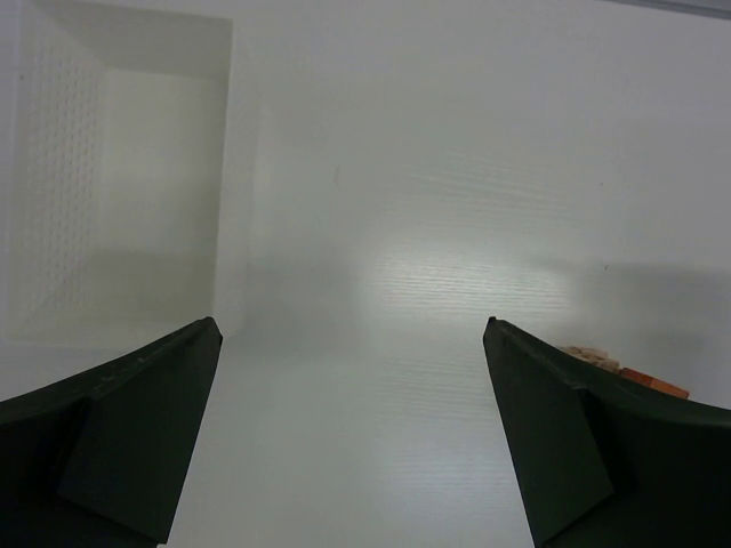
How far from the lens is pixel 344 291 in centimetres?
36.8

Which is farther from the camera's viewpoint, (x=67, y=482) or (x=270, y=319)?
(x=270, y=319)

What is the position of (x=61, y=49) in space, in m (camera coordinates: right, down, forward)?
(-0.204, -0.149, 0.293)

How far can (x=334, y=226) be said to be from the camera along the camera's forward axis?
36.6cm

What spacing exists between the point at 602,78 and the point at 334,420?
37.4 cm

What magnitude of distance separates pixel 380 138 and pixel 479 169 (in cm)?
8.7

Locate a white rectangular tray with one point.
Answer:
(231, 175)

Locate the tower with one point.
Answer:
[623, 370]

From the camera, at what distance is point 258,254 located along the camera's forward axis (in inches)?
14.20

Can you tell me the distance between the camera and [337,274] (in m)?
0.367

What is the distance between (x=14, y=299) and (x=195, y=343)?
0.731ft

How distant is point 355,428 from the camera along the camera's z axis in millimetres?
373

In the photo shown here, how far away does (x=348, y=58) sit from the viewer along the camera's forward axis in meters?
0.364

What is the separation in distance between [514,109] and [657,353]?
0.252 meters

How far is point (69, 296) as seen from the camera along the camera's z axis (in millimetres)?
337

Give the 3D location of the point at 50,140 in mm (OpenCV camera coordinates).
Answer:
(-213, -89, 296)

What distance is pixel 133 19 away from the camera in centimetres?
26.9

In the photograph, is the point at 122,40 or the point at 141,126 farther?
the point at 141,126

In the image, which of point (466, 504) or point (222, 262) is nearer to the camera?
point (222, 262)
